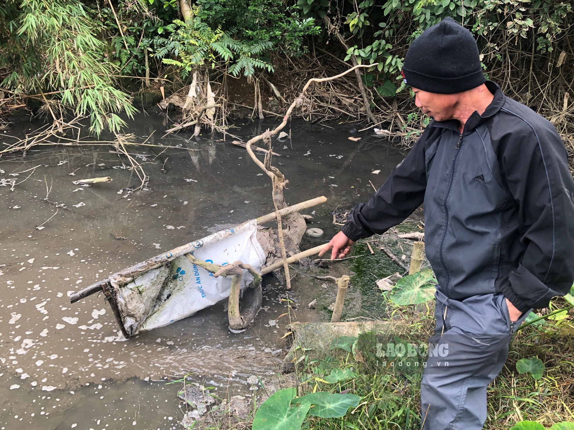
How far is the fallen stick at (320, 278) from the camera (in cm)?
381.1
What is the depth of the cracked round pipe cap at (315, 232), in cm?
446.1
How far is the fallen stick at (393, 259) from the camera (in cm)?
407.0
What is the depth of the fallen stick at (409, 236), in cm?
443.0
